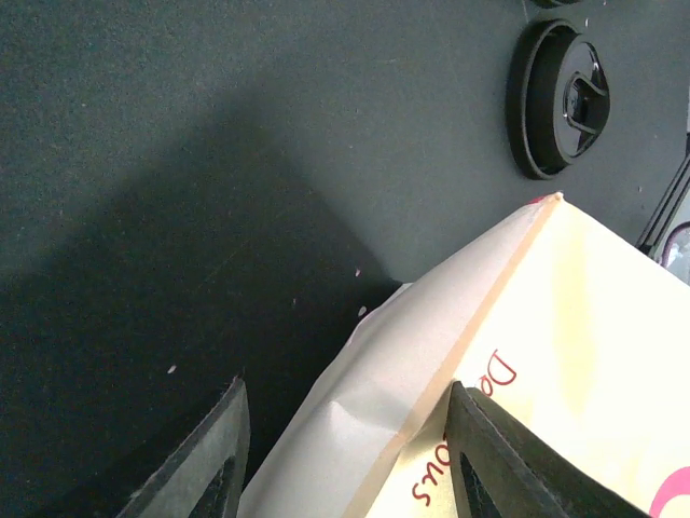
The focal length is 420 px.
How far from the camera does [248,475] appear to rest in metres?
0.156

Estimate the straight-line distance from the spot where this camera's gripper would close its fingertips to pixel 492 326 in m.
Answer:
0.039

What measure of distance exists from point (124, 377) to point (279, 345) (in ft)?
0.173

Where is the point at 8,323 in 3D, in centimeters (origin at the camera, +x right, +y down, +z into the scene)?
(-8.1, 1.5, 10.0)

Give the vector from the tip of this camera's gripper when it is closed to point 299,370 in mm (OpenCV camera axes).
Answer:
(-19, 9, 68)

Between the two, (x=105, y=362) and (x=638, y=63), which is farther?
(x=638, y=63)

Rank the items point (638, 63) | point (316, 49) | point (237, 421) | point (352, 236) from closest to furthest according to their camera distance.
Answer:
point (237, 421)
point (316, 49)
point (352, 236)
point (638, 63)

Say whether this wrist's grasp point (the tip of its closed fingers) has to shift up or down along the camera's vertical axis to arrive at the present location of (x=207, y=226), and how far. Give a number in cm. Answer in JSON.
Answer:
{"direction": "up", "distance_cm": 4.4}

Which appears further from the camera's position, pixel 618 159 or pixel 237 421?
pixel 618 159

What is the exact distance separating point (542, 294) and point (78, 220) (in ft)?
0.390

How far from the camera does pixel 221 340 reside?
0.456 feet

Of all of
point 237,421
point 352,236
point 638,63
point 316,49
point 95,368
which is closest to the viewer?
point 237,421

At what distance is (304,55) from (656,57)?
1.275ft

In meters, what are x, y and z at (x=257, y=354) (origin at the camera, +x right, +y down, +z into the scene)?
(-0.032, 0.033, 0.149)

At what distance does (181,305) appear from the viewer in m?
0.128

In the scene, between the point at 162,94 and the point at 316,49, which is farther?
the point at 316,49

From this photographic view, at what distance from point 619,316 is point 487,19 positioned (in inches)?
6.26

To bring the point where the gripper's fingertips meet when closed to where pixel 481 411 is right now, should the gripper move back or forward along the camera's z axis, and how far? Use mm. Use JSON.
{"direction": "back", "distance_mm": 17}

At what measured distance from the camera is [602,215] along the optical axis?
35.8cm

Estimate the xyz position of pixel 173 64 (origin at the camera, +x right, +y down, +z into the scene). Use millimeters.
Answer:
(-47, -53, 113)

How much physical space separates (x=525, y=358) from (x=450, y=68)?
0.140 metres

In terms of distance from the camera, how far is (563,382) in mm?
106

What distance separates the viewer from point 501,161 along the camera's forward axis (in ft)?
0.765

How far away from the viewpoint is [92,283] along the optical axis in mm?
110

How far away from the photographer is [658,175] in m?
0.451

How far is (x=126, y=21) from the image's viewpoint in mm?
104

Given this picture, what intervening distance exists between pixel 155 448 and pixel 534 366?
0.085 meters
